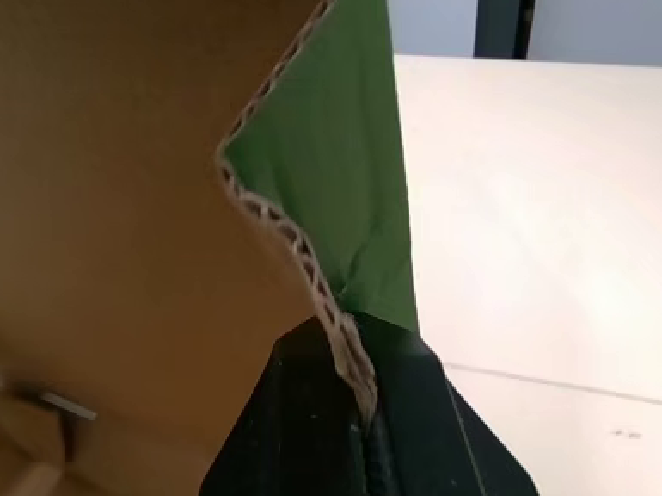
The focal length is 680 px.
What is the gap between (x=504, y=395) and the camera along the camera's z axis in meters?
0.32

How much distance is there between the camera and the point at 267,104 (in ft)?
0.22

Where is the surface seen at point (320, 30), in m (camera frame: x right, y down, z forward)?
(-0.001, -0.022, 0.070)

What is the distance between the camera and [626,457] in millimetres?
295

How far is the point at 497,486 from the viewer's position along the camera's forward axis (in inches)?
2.52

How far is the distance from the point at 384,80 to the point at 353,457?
46mm

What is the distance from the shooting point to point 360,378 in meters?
0.07

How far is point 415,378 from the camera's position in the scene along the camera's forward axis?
71mm

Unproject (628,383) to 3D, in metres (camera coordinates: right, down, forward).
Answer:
(0.141, 0.064, 0.326)

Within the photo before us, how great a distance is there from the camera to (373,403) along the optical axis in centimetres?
6.8

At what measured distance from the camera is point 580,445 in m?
0.30

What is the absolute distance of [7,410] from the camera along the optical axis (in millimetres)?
289

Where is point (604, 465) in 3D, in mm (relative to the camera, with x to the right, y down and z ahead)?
(116, 93, 291)
